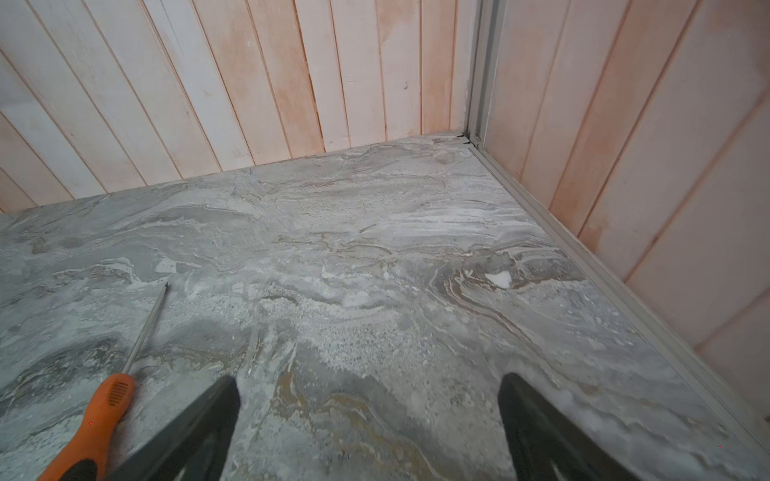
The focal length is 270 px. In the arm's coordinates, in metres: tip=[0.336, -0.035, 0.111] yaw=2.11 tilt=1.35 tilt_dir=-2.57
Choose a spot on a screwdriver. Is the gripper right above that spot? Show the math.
Screwdriver: pixel (78, 463)
Going straight down, the gripper lands at: (388, 468)
Error right in the image: about -0.186 m
Error up in the image: about 0.004 m
Image right, in the arm's axes = (cos(yaw), sin(yaw)) = (cos(2.11), sin(2.11)) = (-0.513, 0.858)
Image up, in the arm's axes = (-sin(yaw), cos(yaw)) = (-0.858, -0.513)
Move = error right * image right + error up * image up = -0.186 * (-0.513, 0.858) + 0.004 * (-0.858, -0.513) = (0.092, -0.162) m
Target = tip + move = (0.336, -0.035) + (0.092, -0.162) = (0.428, -0.197) m
Distance to move = sqrt(0.092^2 + (-0.162)^2) = 0.186 m
Lined up (within 0.02 m)? 0.186 >= 0.02, so no
